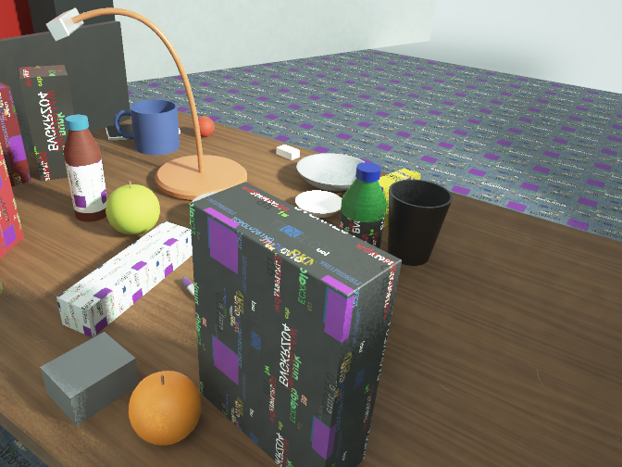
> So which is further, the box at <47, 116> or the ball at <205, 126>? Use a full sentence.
Between the box at <47, 116> and the ball at <205, 126>, the one lying at greater depth is the ball.
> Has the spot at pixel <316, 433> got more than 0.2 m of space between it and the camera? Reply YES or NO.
YES
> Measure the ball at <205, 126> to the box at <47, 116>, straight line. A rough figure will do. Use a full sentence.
The real-world distance between the ball at <205, 126> and the box at <47, 116> is approximately 0.32 m.
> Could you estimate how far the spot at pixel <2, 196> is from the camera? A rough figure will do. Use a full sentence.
Seen from the camera, the spot at pixel <2, 196> lies at a depth of 0.69 m.
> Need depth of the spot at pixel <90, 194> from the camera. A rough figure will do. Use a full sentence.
The spot at pixel <90, 194> lies at roughly 0.78 m from the camera.
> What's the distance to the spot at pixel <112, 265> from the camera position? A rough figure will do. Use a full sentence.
The distance from the camera to the spot at pixel <112, 265> is 0.64 m.
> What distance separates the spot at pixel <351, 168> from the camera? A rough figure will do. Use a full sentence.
Along the camera's viewing axis, the spot at pixel <351, 168> is 1.00 m out.
